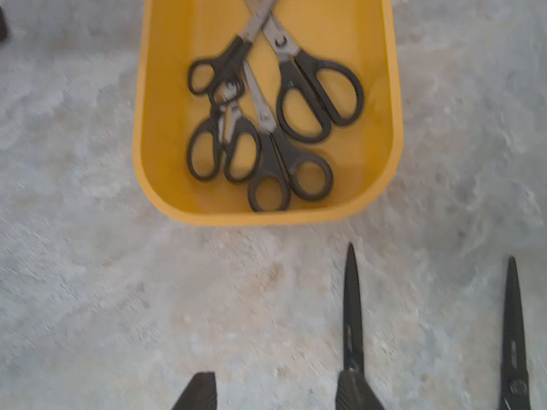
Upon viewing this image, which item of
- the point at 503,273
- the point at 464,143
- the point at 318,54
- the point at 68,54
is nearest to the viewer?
the point at 503,273

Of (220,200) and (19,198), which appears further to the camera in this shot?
(19,198)

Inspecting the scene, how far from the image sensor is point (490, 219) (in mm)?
243

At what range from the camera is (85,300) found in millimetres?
276

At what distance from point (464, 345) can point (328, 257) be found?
104 mm

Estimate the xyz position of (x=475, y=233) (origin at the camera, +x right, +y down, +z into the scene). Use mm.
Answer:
(144, 19, 242)

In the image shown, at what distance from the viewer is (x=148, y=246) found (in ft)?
0.91

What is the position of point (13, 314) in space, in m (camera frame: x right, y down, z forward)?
(-0.213, 0.084, 0.283)

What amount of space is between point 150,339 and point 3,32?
204 mm

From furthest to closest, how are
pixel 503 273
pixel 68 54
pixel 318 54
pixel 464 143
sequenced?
pixel 68 54, pixel 318 54, pixel 464 143, pixel 503 273

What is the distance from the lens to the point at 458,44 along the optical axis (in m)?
0.27

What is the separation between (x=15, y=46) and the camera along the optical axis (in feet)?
1.12

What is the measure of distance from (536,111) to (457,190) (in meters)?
0.08

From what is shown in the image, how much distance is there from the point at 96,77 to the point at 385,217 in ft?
0.94

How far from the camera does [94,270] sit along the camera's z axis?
0.919ft

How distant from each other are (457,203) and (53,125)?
1.162 feet

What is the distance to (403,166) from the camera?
0.849 feet

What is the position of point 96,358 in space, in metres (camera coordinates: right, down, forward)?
(-0.135, 0.109, 0.265)

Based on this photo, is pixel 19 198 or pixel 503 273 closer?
pixel 503 273

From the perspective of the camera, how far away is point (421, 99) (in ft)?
0.88

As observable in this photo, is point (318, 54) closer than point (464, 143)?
No

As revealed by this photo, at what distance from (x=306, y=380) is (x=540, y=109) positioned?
25.4cm

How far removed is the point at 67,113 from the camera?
317mm
